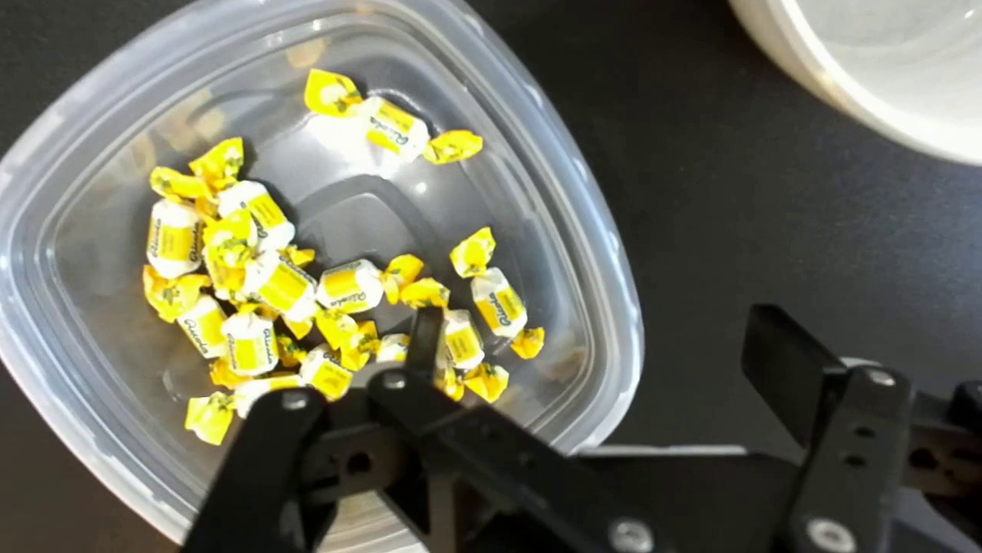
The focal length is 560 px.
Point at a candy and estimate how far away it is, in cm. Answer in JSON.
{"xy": [175, 220], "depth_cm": 20.4}
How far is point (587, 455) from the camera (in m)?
0.099
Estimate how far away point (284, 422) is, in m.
0.101
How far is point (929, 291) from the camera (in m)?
0.247
